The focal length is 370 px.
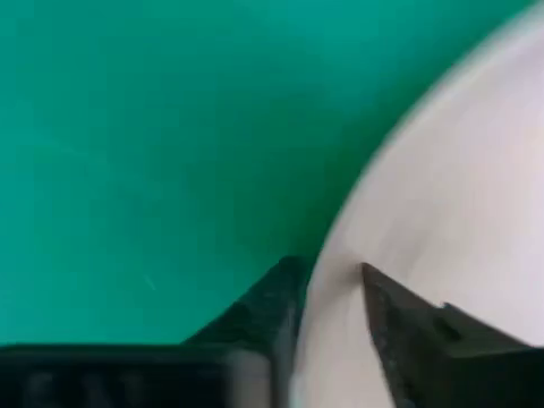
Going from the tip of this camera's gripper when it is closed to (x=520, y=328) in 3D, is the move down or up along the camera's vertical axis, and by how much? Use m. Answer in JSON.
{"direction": "down", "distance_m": 0.020}

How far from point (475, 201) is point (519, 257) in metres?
0.024

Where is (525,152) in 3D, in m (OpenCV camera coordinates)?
(0.068, -0.014, 0.095)

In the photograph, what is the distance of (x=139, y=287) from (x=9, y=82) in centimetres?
6.4

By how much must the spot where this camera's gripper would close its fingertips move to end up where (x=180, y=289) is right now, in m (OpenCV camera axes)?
(-0.043, 0.007, 0.002)

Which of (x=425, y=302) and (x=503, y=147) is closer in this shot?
(x=425, y=302)

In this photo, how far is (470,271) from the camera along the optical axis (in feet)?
0.341

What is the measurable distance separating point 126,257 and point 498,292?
0.364 feet

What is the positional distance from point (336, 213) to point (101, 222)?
2.59 inches

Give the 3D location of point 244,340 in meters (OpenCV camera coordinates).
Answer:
(-0.005, 0.023, 0.061)

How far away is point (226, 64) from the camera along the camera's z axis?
9.3 cm

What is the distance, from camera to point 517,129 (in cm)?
9.3

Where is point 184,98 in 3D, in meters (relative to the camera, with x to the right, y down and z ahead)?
(-0.023, -0.027, 0.096)

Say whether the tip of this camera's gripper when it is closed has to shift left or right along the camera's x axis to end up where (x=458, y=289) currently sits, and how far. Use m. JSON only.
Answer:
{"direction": "right", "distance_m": 0.039}

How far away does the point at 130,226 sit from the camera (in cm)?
10.5

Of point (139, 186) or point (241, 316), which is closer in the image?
point (241, 316)

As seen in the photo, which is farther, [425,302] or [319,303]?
[319,303]

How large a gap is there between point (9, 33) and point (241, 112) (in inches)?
2.32

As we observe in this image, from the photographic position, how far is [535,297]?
0.108 m

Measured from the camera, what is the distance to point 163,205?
10.4cm

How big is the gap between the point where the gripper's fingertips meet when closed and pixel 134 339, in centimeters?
6.3

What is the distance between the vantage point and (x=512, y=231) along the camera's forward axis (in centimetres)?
10.2

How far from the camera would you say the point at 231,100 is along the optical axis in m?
0.096

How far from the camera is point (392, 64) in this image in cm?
8.9

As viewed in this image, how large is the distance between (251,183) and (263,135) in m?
0.014
